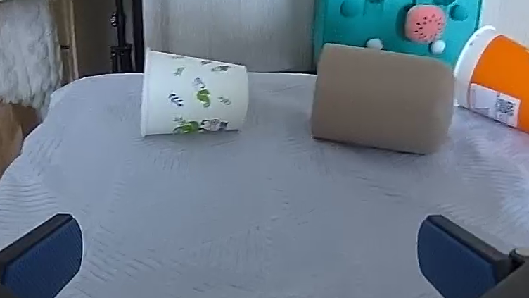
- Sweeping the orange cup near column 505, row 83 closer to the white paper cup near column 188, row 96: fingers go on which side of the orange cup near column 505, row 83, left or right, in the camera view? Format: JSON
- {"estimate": "right"}
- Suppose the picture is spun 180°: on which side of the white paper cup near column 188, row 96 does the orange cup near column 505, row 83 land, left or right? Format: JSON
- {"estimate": "left"}
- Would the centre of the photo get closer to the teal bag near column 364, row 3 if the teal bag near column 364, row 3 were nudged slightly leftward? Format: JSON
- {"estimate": "yes"}
